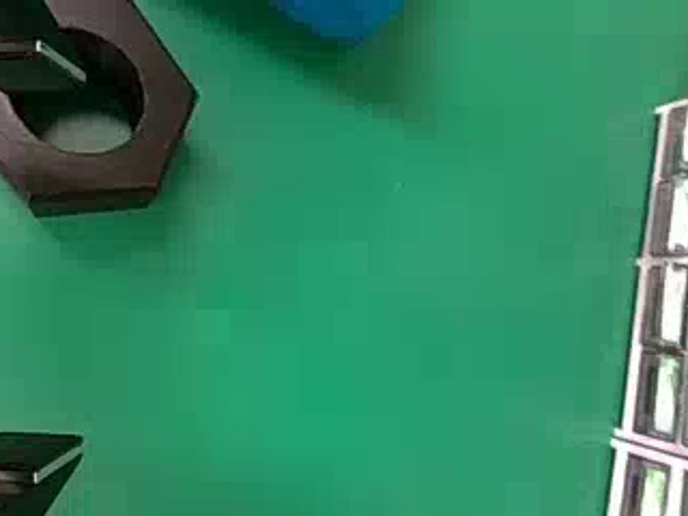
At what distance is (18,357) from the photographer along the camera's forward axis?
0.658 feet

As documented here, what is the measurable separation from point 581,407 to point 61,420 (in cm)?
40.1

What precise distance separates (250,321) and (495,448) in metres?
0.225

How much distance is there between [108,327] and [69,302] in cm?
2.2

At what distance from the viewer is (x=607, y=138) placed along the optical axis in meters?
0.449

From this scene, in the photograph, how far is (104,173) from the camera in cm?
18.4

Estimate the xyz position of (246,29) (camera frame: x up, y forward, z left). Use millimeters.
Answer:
(135, 270, 58)

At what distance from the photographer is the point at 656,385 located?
1.368 feet

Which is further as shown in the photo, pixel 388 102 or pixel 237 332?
pixel 388 102

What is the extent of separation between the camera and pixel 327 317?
11.31 inches

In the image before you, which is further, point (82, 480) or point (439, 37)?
point (439, 37)

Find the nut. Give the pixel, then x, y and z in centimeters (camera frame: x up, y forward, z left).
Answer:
(93, 179), at (3.2, 18.2, 10.2)

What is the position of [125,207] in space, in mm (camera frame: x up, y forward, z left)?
(24, 215, 105)

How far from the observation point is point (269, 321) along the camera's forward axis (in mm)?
266

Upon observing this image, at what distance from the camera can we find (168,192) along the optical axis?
24.1cm

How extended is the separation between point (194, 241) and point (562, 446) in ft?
1.143

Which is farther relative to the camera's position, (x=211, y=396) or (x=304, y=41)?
(x=304, y=41)

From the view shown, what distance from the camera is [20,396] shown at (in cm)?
20.0
